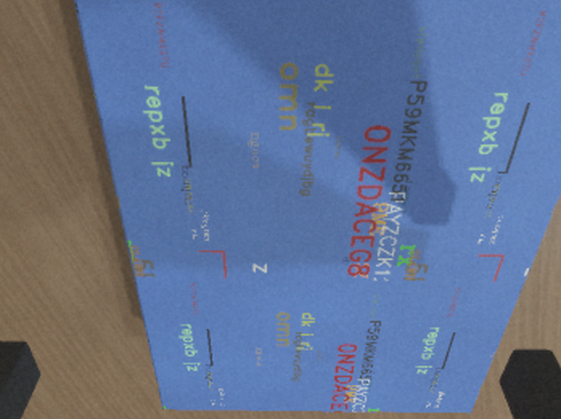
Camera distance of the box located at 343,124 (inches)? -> 4.3 in
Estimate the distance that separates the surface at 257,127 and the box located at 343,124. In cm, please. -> 1.8 cm
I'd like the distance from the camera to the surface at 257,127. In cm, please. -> 11.0 cm
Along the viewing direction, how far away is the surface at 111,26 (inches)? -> 3.8 in
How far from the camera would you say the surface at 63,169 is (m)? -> 0.154 m
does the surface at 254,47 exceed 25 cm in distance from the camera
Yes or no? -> No
